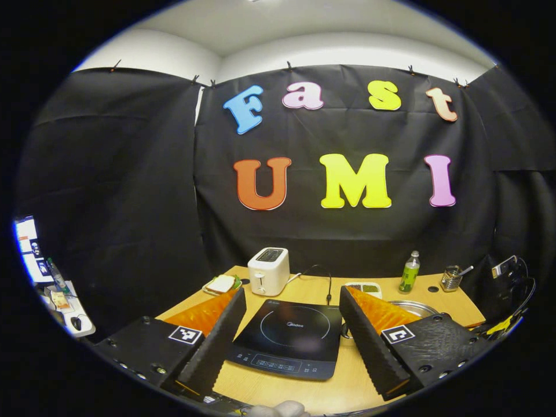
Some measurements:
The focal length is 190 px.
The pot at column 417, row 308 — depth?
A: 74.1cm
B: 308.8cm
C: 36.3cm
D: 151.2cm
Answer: C
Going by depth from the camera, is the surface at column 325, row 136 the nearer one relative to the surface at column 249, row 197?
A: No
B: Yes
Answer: B
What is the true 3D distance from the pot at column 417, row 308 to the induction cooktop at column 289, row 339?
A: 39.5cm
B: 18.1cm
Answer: A
